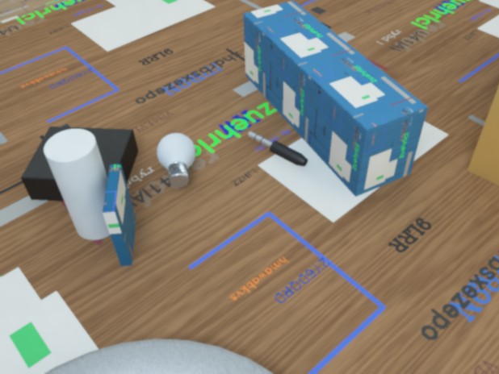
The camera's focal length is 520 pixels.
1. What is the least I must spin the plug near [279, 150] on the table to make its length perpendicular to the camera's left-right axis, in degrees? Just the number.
49
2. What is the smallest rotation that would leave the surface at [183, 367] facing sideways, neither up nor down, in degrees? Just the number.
72
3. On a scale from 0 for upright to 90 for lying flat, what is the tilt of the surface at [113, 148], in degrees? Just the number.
90
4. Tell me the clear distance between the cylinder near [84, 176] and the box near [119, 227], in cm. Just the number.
0.5
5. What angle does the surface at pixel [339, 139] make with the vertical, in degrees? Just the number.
0
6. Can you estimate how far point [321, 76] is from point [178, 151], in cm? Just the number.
14.1
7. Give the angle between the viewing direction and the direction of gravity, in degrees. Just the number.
44
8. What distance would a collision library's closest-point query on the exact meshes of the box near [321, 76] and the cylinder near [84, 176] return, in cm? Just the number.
18.8
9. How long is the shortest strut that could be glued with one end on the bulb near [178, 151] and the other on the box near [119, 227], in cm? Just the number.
3.8
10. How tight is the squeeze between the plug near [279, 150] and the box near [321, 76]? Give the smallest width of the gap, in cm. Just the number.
1.5
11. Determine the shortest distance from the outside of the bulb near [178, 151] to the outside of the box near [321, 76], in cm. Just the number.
10.4
